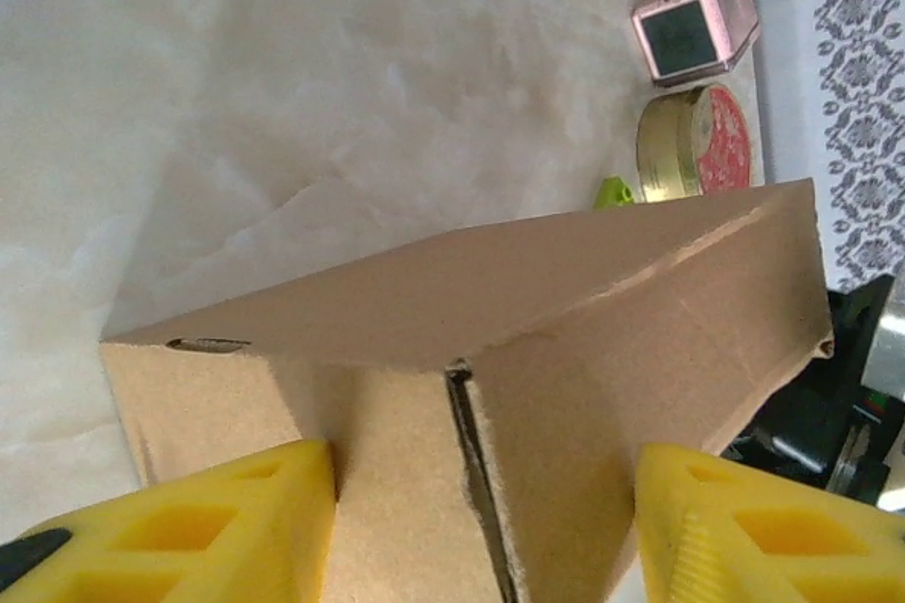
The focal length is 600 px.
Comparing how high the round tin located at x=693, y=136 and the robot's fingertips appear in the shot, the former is higher.
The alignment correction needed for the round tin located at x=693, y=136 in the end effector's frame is 13.2cm to the right and 2.7cm down.
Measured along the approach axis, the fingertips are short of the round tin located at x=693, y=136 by 30.0cm.
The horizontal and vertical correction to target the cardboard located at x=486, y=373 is 0.0cm to the right and 2.5cm up.
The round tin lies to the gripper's right.
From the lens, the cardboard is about 7.6cm away.
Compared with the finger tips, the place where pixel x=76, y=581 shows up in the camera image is lower.
